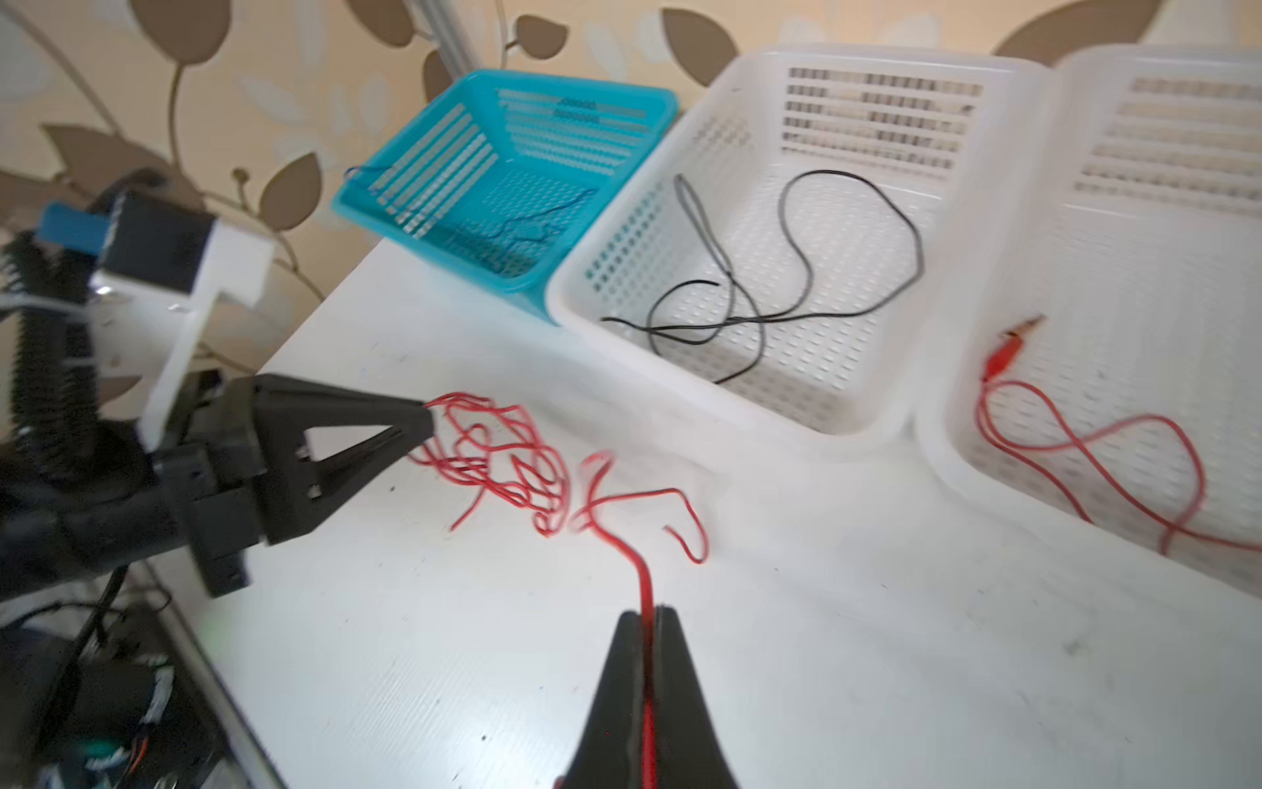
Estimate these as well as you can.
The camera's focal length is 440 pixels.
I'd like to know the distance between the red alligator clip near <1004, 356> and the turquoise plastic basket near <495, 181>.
Just about 62 centimeters.
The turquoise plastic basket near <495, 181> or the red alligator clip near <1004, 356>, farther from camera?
The turquoise plastic basket is further.
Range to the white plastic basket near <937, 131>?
Roughly 39 centimeters.
